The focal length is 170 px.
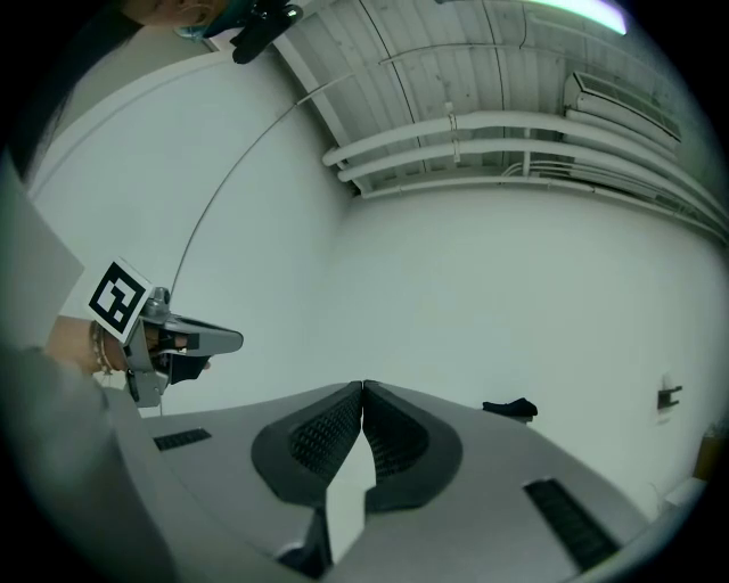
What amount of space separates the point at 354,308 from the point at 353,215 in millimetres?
978

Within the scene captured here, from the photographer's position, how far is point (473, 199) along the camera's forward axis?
1078 mm

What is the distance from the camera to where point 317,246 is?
1261mm

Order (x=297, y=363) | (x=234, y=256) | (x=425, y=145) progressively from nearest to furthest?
1. (x=234, y=256)
2. (x=297, y=363)
3. (x=425, y=145)

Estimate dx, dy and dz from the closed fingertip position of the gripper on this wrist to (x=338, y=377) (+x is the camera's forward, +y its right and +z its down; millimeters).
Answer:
(758, -126, 393)

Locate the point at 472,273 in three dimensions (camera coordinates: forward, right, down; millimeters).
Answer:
(840, 587, -111)

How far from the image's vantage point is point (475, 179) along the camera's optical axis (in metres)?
1.034

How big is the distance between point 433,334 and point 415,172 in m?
1.616

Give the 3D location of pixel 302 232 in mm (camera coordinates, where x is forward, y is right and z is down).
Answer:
(1111, -421, -423)

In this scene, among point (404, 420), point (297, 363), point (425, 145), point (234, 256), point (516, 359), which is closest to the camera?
point (404, 420)

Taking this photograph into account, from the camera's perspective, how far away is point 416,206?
127.2cm

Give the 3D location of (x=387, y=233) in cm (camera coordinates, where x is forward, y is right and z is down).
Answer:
(124.1, 18.1, -45.2)

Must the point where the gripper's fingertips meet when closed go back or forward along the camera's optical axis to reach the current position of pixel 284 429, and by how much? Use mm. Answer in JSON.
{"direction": "back", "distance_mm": 56}

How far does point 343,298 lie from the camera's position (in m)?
1.109

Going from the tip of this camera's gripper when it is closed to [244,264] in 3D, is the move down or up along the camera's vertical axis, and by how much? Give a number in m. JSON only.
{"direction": "up", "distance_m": 0.202}

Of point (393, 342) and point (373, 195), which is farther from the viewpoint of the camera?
point (373, 195)

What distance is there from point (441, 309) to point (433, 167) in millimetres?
1485

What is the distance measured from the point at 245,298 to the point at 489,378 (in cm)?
118.9

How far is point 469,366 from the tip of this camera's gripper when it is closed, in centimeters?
76.4

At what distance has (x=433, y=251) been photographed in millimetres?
1010

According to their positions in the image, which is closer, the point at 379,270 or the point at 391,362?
the point at 391,362

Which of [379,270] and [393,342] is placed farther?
[379,270]

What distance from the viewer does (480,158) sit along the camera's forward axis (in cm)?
118.9

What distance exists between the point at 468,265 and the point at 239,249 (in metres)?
1.208

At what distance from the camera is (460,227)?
101.1 cm

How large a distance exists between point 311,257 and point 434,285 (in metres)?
0.854

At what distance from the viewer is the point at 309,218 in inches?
45.68
